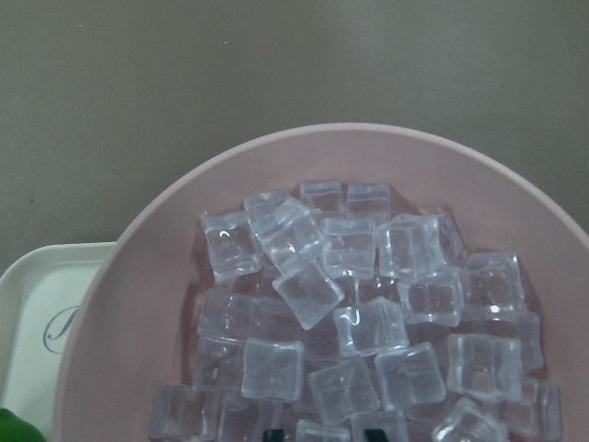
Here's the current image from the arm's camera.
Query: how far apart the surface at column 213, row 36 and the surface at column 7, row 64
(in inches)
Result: about 6.5 inches
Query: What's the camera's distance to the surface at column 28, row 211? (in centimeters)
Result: about 28.9 centimeters
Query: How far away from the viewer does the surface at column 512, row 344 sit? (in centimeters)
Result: about 16.9 centimeters
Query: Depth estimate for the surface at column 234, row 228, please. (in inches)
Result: about 7.4 inches
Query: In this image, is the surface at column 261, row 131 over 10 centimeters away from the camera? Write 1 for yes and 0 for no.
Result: 1
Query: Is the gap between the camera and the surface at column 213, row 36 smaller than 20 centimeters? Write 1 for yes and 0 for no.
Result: 0
